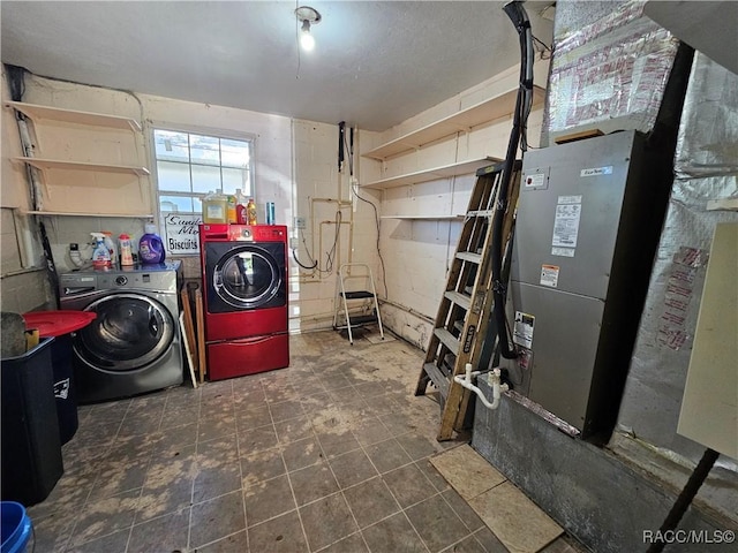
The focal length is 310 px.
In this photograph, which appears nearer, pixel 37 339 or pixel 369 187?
pixel 37 339

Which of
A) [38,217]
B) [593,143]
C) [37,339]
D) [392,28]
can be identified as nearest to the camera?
[593,143]

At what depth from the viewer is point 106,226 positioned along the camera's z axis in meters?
2.85

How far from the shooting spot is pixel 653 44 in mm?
1200

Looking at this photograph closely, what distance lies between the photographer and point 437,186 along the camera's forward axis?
123 inches

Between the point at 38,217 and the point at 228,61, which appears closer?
the point at 228,61

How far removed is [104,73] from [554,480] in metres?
4.04

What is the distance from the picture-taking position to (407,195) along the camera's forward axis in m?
3.60

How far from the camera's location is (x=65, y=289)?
7.00 feet

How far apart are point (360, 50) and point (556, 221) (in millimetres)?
1665

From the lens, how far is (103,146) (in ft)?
9.09

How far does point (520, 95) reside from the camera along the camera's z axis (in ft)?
5.57

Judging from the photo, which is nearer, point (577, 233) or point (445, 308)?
point (577, 233)

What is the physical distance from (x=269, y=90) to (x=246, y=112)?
0.69 m

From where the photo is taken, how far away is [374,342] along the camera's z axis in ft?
11.8

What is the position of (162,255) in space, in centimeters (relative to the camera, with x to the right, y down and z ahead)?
(-187, -19, 278)

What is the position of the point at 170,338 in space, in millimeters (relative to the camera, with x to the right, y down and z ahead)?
(-1574, 488, 2441)

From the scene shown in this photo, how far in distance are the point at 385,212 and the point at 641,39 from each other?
2.95 meters

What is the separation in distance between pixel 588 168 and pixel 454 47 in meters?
1.30

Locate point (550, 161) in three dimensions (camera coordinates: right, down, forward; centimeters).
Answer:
(85, -54, 144)

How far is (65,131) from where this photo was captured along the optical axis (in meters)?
2.64

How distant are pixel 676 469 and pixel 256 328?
2687 millimetres

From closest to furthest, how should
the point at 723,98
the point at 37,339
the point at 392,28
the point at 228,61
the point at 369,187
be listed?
1. the point at 723,98
2. the point at 37,339
3. the point at 392,28
4. the point at 228,61
5. the point at 369,187
